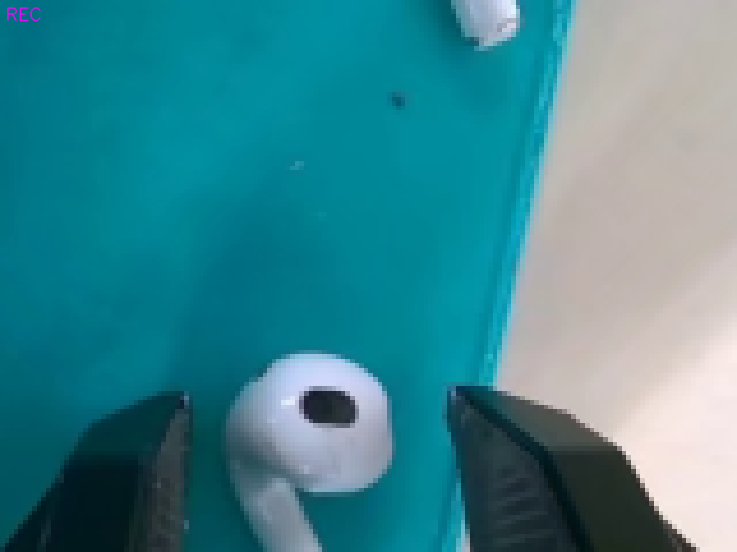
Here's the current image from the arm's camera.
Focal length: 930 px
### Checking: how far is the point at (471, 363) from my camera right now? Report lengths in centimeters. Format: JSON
{"value_cm": 12.4}

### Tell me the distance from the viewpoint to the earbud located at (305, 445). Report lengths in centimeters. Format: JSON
{"value_cm": 10.6}

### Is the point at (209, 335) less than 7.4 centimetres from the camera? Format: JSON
{"value": false}

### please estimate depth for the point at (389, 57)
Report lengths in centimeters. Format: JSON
{"value_cm": 11.8}

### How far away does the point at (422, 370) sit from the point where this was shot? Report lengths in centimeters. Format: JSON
{"value_cm": 12.2}

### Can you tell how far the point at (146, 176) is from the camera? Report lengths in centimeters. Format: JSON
{"value_cm": 11.3}

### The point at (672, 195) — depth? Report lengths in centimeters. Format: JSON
{"value_cm": 13.4}

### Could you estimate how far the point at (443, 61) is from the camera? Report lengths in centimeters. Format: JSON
{"value_cm": 11.9}

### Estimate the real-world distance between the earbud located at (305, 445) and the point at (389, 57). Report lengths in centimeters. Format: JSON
{"value_cm": 4.9}

